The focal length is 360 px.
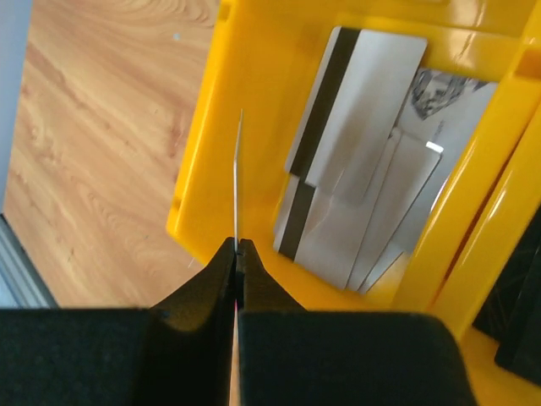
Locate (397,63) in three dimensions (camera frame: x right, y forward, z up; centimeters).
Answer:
(6.2, 17.9, 6.8)

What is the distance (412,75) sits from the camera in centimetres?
17.6

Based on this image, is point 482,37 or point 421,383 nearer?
point 421,383

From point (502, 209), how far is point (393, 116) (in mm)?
95

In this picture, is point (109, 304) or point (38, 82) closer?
point (109, 304)

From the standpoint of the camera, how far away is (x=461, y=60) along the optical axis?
0.541 feet

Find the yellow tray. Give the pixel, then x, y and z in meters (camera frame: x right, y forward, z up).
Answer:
[263, 51], at (-0.003, 0.161, 0.068)

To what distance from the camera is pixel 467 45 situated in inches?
6.41

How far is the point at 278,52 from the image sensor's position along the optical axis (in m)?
0.169

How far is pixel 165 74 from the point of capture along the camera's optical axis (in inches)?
11.50

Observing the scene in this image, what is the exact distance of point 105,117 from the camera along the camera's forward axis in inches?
13.75

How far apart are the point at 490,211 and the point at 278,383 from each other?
0.092 meters

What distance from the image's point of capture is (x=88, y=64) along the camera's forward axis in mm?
362

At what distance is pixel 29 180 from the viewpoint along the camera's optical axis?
47.3 centimetres

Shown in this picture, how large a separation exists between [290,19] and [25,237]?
0.498 m

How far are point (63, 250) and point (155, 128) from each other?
227mm

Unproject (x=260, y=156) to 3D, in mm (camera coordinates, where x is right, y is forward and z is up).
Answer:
(-5, 194, 25)

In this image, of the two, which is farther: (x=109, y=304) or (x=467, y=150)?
(x=109, y=304)
